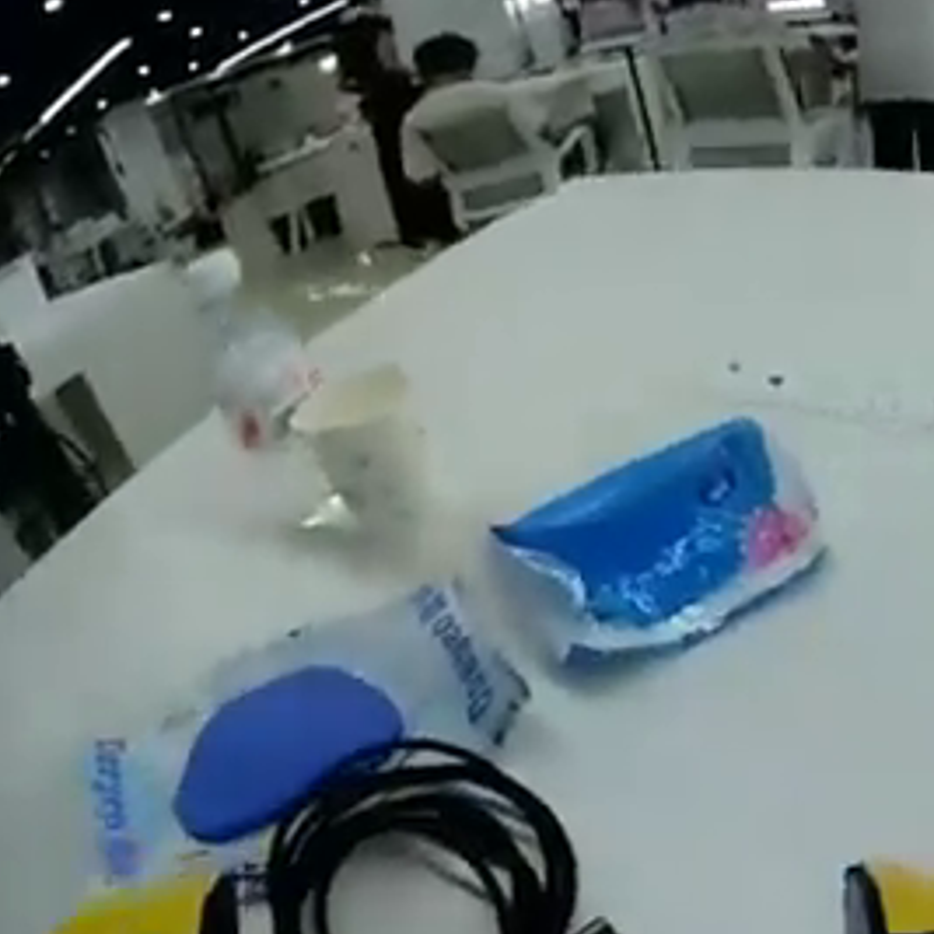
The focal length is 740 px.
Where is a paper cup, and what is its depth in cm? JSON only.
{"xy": [358, 421], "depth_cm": 36.3}
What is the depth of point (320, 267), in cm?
423.4
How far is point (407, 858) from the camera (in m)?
0.26
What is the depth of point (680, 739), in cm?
26.7
